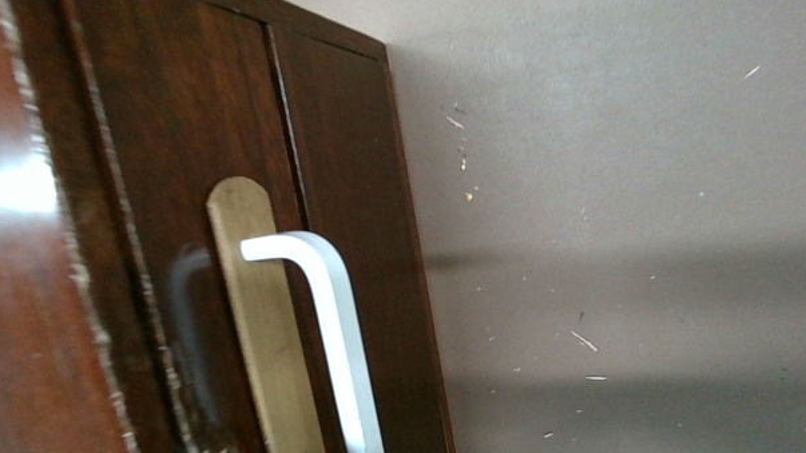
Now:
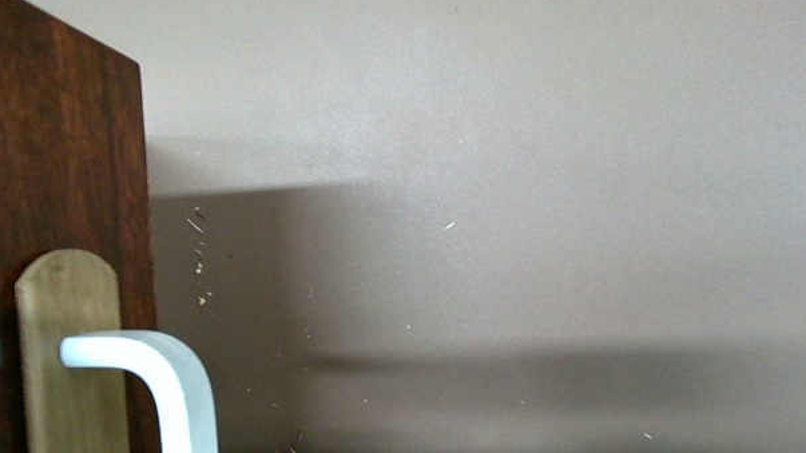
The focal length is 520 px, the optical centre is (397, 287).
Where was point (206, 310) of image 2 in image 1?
[475, 205]
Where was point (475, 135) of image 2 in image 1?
out of view
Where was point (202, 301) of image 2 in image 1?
[470, 196]
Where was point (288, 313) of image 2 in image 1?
[561, 196]
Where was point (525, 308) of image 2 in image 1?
out of view
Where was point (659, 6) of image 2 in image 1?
out of view
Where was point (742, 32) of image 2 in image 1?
out of view
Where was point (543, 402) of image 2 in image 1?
out of view
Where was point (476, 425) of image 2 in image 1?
[790, 291]
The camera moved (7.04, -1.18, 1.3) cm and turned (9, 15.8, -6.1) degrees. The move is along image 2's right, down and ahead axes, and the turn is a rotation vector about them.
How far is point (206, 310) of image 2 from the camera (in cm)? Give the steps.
Match in image 1: (475, 205)
Lens distortion: small
With the camera's turn undone = (475, 205) rotated by (-9, -15.8, 6.1) degrees = (334, 289)
Disparity in x = 334 − 206 = 128 px
Pixels from centre = 334 − 397 = -63 px
Depth = (focal length × move right − pixels from centre × move ahead) / disparity = (520 × 7.04 − (-63) × 1.3) / 128 = (3660.8 − (-81.9)) / 128 = 3742.7 / 128 = 29.2 cm
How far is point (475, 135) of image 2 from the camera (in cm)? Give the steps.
Match in image 1: out of view, so can't triangulate
Depth by eye ≈ 25.7 cm
